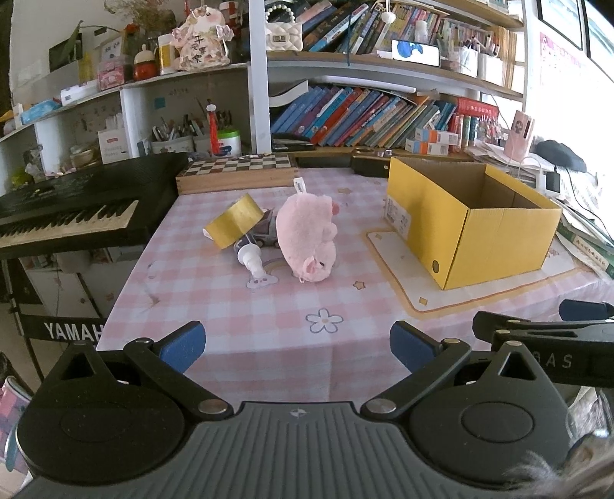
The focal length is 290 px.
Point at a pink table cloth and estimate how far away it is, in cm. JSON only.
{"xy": [284, 340], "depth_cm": 29.4}
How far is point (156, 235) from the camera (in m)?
0.486
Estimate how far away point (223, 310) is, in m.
0.331
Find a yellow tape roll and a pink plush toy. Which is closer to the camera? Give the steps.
Yellow tape roll: pixel (229, 227), depth ≈ 39.8 cm
Pink plush toy: pixel (306, 229), depth ≈ 34.4 cm
Depths: 34.4 < 39.8
Answer: pink plush toy
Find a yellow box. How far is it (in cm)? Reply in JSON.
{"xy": [472, 222], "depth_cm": 29.0}
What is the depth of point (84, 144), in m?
0.830
